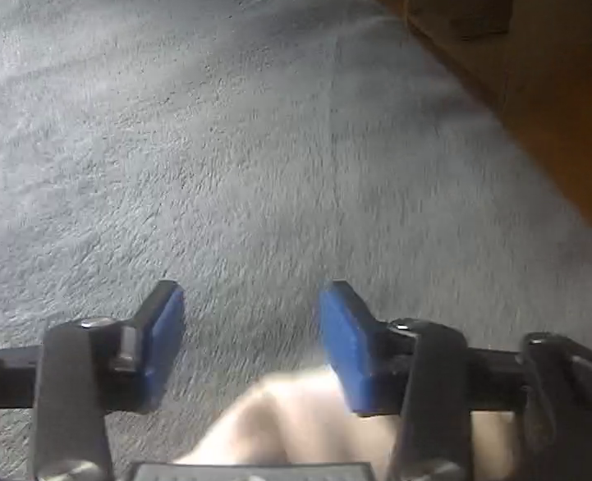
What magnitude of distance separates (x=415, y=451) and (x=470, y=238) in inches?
7.81

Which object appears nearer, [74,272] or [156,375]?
[156,375]

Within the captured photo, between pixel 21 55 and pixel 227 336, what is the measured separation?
8.80 inches

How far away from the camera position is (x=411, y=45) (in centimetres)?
34.0

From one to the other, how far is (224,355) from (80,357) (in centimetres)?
14.1

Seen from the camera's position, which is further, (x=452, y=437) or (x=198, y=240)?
(x=198, y=240)

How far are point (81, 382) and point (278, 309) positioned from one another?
0.518ft

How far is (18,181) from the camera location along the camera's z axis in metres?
0.270

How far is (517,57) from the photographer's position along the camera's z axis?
35.74 inches

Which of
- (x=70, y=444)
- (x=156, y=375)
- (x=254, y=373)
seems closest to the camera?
(x=70, y=444)

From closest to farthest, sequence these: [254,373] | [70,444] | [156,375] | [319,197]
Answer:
1. [70,444]
2. [156,375]
3. [254,373]
4. [319,197]

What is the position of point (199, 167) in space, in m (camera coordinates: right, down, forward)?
(-0.044, -0.033, 0.276)

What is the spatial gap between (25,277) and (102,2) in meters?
0.207

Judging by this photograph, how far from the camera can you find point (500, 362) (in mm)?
89

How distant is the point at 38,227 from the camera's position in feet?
0.832

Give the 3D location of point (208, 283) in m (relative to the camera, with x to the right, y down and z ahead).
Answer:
(-0.034, 0.017, 0.240)

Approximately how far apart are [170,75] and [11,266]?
13.6 centimetres

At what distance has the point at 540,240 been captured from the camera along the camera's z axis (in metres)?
0.255

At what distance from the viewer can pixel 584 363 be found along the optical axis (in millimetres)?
81

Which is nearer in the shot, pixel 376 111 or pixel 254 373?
pixel 254 373

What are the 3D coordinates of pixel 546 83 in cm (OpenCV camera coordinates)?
(45.1, -26.6, 100.7)

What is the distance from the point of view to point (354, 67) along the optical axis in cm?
32.1

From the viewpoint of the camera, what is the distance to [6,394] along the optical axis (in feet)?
0.276
